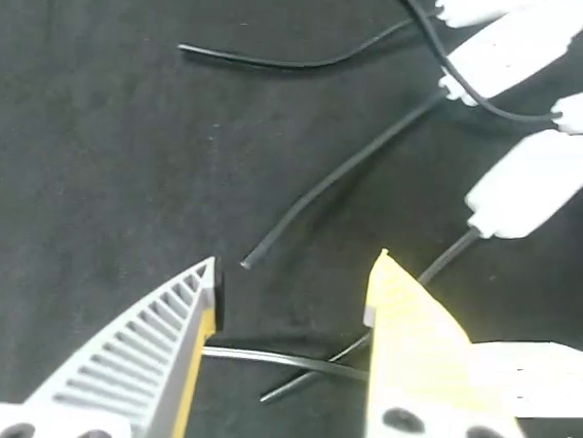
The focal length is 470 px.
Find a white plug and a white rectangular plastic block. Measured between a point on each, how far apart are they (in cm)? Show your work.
White plug: at (538, 175), depth ≈ 21.2 cm
White rectangular plastic block: at (515, 46), depth ≈ 21.5 cm
Offset in the image plane ≈ 6.0 cm
Depth offset = 21.5 − 21.2 = 0.3 cm
Total distance = √(offset in the image plane² + depth offset²) = √(6.0² + 0.3²) = 6.0 cm
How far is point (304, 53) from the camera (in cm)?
23.0
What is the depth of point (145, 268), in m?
0.217
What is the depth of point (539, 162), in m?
0.214
